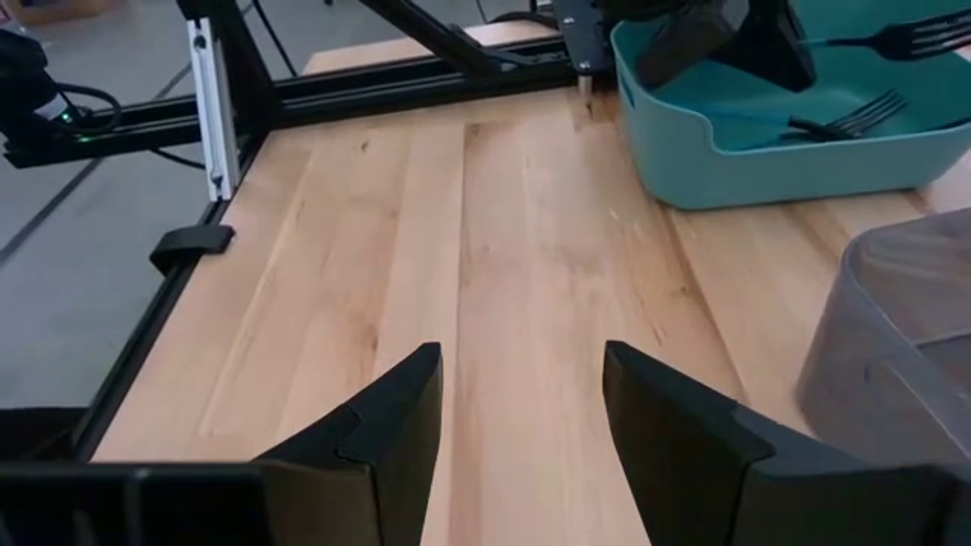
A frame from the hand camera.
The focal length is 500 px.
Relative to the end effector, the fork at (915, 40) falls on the right.
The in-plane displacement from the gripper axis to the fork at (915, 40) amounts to 26.3 cm right and 8.6 cm up.
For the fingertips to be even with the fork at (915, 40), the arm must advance 24.8 cm.
